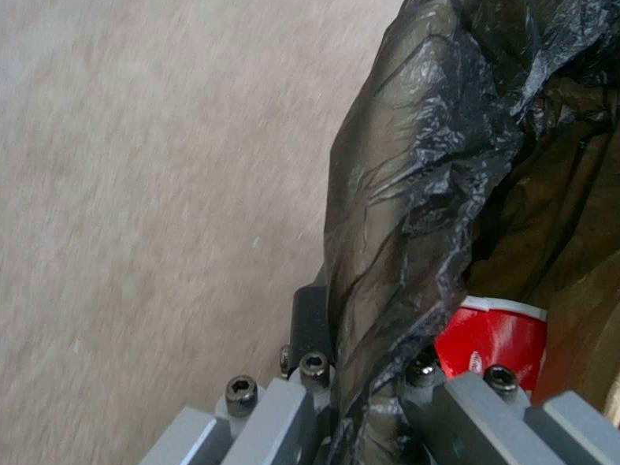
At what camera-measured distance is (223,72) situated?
1.608 ft

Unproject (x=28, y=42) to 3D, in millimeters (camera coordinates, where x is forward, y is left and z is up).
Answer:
(453, 328, 166)

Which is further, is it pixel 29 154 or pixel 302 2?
pixel 302 2

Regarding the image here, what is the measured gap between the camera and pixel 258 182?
43.3 centimetres

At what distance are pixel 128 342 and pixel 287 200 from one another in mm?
191

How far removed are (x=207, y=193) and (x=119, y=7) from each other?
0.805 feet

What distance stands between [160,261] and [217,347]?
87mm

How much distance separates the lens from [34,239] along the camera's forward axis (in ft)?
1.193

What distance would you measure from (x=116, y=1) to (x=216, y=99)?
17.7 cm

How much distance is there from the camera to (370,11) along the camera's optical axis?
59.0 cm

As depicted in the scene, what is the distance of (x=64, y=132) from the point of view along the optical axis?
414 mm

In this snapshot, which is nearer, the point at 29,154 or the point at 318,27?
the point at 29,154

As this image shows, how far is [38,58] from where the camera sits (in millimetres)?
446

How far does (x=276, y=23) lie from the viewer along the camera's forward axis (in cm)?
54.4

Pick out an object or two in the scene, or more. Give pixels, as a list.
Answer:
- red wrapper [500,341]
- black bag liner [413,195]

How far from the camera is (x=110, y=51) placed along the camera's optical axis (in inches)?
18.46

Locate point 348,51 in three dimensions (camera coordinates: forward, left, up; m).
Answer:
(0.545, -0.055, 0.191)
